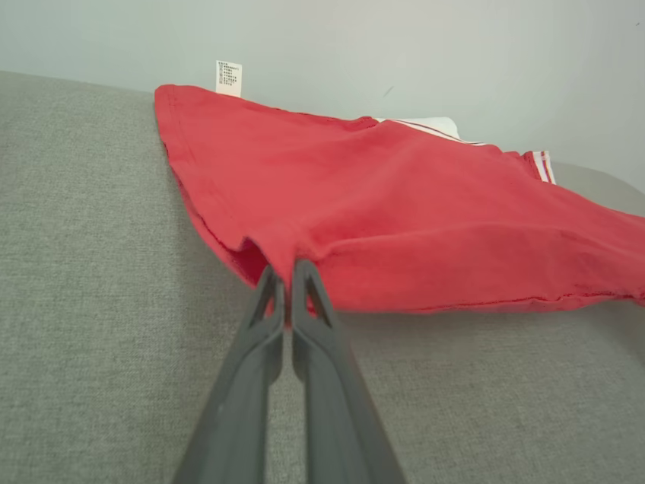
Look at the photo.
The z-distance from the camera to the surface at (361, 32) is 49.6 cm.
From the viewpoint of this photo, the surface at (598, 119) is 73.5 cm away.
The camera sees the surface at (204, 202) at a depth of 19.4 cm.
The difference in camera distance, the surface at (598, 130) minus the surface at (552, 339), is 51.4 cm.
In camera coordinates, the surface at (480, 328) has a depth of 22.5 cm.
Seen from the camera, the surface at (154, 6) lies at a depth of 40.0 cm.
